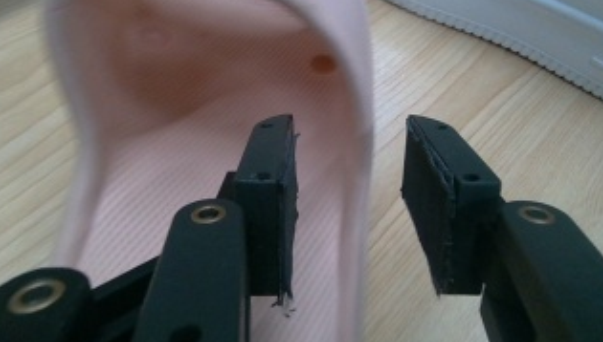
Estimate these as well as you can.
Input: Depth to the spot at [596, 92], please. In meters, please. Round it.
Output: 0.20 meters.
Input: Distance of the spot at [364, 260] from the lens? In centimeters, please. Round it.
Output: 15 centimeters.
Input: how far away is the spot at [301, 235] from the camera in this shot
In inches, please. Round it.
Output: 6 inches.
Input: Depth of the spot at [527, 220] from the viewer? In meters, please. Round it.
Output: 0.07 meters.
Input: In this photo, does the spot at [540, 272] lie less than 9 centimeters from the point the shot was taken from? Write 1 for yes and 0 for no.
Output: 1
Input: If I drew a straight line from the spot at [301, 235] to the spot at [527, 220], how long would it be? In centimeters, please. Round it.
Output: 9 centimeters.
